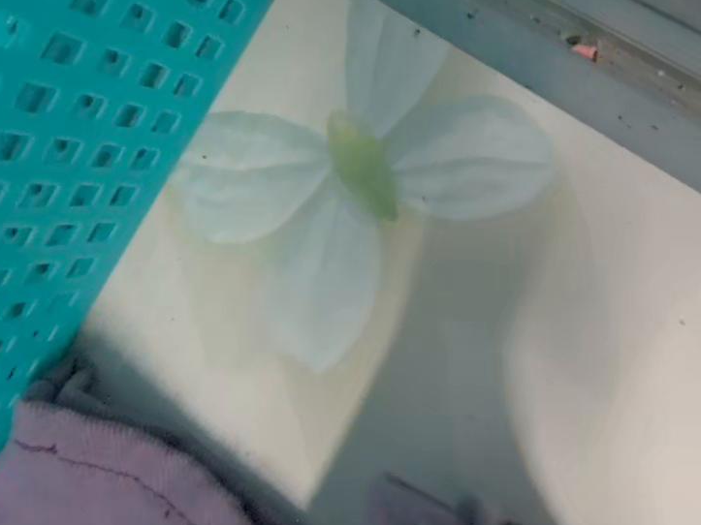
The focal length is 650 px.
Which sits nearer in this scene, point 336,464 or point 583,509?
point 583,509

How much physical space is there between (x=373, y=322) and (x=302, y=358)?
22 millimetres

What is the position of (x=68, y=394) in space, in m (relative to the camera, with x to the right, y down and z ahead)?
(-0.073, 0.032, 0.199)

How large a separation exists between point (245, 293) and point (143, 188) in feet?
0.127

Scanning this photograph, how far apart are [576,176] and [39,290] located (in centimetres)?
13.5

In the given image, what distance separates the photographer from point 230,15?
175 mm

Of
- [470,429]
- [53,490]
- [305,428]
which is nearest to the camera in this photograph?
[470,429]

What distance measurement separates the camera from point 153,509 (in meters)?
0.190

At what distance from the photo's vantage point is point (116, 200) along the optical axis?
0.612 feet

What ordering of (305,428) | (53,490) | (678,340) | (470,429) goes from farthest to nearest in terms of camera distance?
(53,490), (305,428), (470,429), (678,340)

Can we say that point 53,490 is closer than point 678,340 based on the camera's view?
No

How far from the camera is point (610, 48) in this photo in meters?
0.165

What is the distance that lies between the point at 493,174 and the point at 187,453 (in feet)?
0.346

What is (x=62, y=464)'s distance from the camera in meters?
0.196

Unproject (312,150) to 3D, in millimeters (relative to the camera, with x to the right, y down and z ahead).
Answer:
(-9, -29, 181)

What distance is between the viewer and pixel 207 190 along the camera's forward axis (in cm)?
19.8

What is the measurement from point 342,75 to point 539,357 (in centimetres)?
8.7

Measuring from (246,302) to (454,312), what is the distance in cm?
6.0

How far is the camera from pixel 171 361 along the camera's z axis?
0.200 metres

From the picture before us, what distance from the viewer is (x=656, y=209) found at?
137mm

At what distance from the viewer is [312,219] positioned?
0.180 meters

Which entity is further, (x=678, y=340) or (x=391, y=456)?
(x=391, y=456)

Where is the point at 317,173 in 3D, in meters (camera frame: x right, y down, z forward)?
(-0.007, -0.023, 0.180)
